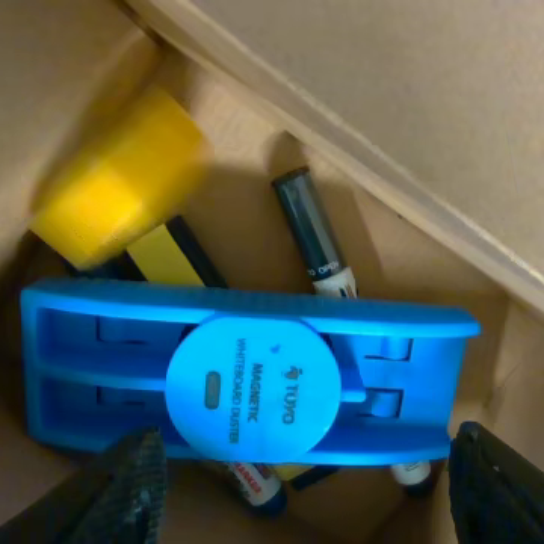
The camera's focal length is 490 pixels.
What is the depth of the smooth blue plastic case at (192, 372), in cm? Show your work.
True size ≈ 14.1 cm
Opposite edges: (24, 360), (453, 391)
Apparent size = √((453 - 24)² + (391 - 360)²) = 430 px
Distance = focal length · true size / apparent size = 490 · 14.1 / 430 = 16.1 cm
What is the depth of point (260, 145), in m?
0.174
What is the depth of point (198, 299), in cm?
14.9
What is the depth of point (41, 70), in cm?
10.4
